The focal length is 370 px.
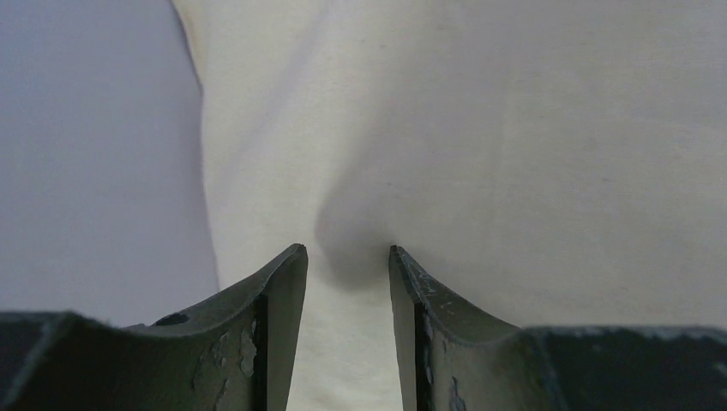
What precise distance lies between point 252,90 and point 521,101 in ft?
0.392

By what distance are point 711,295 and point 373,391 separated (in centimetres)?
13.3

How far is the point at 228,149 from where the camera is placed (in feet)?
0.613

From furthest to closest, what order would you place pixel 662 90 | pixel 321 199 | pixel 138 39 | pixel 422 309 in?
1. pixel 138 39
2. pixel 321 199
3. pixel 662 90
4. pixel 422 309

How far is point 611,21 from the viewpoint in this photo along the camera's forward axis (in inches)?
4.16

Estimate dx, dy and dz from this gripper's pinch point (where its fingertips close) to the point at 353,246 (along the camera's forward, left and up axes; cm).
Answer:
(0.9, -0.2, 0.1)

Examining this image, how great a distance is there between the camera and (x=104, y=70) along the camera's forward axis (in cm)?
18.2

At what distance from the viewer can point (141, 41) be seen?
18.3 cm

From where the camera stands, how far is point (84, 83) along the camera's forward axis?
0.184 metres

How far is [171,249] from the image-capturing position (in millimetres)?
205

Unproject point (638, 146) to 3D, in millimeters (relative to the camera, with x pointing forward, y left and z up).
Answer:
(107, -81, 18)

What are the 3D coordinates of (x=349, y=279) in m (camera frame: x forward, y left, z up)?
(0.166, 0.006, -0.032)

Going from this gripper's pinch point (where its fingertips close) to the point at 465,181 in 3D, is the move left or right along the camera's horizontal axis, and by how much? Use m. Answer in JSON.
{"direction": "right", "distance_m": 0.044}

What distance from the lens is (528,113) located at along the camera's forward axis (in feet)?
0.396

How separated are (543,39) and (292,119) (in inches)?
4.01

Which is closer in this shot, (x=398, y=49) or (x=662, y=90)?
(x=662, y=90)

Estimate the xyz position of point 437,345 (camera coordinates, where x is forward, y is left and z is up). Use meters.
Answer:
(0.054, -0.011, -0.020)

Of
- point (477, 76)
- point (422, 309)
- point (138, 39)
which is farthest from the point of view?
point (138, 39)

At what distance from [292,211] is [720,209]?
0.148 meters

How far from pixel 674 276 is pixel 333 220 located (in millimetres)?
118

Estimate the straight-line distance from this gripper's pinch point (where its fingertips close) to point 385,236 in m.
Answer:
0.016

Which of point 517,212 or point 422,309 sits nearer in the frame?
point 422,309

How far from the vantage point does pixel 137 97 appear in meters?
0.185

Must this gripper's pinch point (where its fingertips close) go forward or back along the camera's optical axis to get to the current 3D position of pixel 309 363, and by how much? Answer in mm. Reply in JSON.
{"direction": "forward", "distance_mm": 42}

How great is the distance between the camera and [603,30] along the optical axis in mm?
107

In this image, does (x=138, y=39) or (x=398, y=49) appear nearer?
(x=398, y=49)

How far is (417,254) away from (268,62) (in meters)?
0.108
